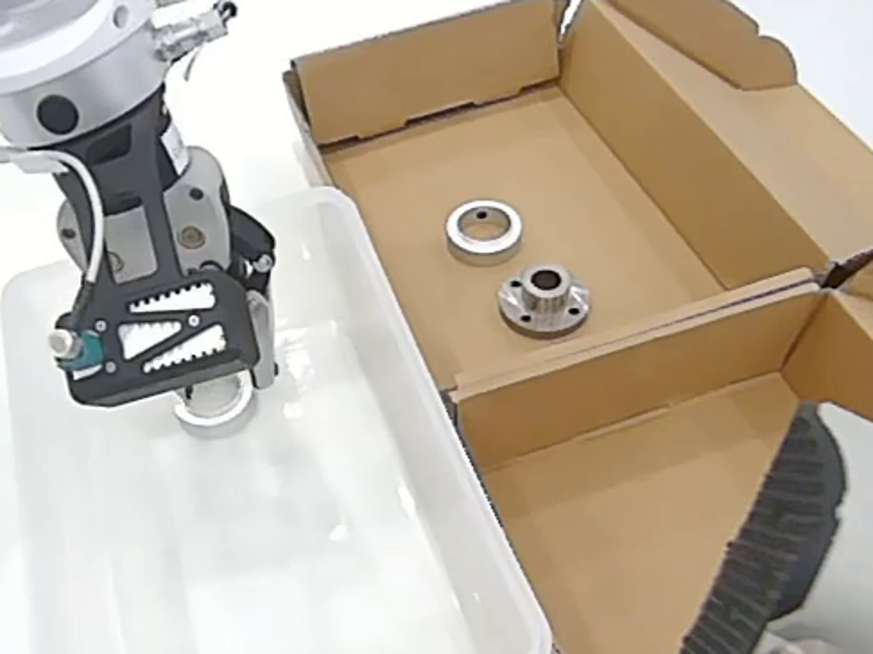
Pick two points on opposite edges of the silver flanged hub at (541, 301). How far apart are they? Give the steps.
Real span ≈ 5.5 cm
Edge pixels: (502, 314), (585, 287)
Span in the image = √((585 - 502)² + (314 - 287)²) = 87 px
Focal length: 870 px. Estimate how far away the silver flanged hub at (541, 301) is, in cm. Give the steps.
Depth = focal length × real span / span in the image = 870 × 5.5 / 87 = 55.0 cm
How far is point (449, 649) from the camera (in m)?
0.426
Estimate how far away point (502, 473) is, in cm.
47.8
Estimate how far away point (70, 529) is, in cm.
47.9
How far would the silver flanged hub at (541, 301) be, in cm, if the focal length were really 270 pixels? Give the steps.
Depth = focal length × real span / span in the image = 270 × 5.5 / 87 = 17.1 cm
